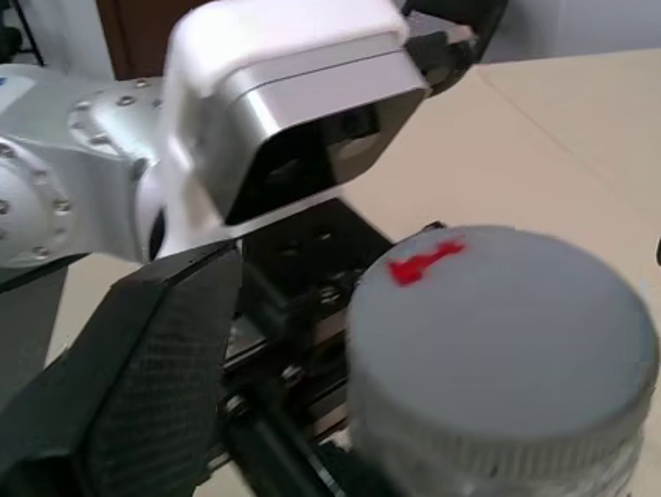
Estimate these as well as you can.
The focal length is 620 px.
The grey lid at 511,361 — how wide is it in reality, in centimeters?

4.5 cm.

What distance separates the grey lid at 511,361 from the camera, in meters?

0.084 m.

